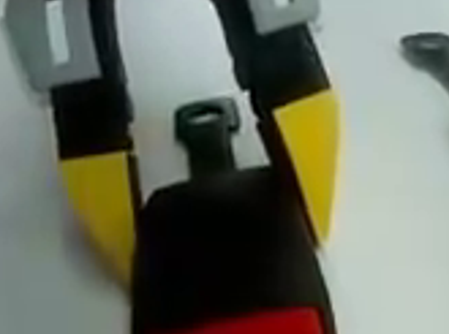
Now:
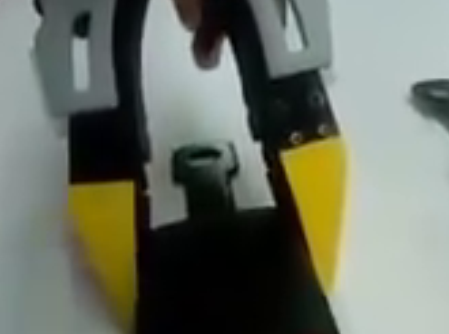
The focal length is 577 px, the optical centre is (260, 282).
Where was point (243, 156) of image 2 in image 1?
[243, 112]
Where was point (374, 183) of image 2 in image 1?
[364, 135]
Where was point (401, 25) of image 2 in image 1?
out of view
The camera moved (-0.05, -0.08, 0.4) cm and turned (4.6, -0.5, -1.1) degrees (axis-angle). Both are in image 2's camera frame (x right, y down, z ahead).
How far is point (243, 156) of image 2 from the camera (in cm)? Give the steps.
Same point in image 1: (243, 112)
Lens distortion: too large to triangulate
Depth by eye ≈ 25.4 cm
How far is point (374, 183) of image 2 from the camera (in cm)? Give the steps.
Same point in image 1: (364, 135)
Lens distortion: too large to triangulate
Depth by eye ≈ 22.7 cm
